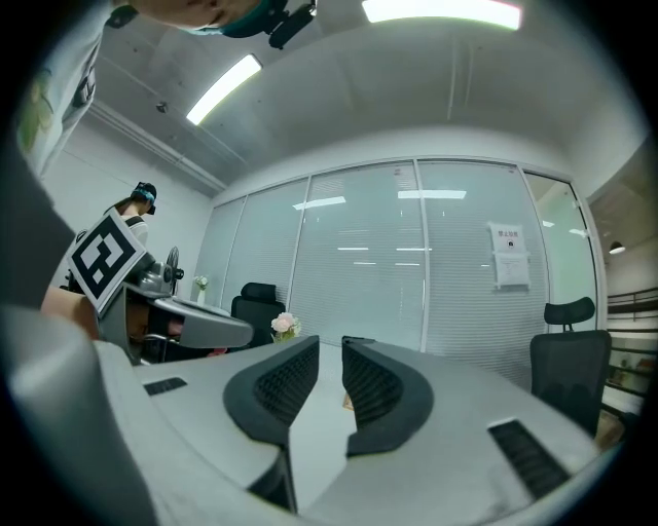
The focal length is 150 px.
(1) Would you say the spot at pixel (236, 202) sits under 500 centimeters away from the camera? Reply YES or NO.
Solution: YES.
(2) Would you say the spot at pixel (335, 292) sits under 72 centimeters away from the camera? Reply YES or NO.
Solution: NO.
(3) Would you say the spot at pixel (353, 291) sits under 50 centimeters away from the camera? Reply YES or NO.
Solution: NO.
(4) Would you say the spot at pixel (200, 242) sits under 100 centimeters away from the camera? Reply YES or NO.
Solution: NO.
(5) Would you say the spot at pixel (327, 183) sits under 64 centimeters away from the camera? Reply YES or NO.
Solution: NO.
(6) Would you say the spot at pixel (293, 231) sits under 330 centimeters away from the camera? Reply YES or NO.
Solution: YES.
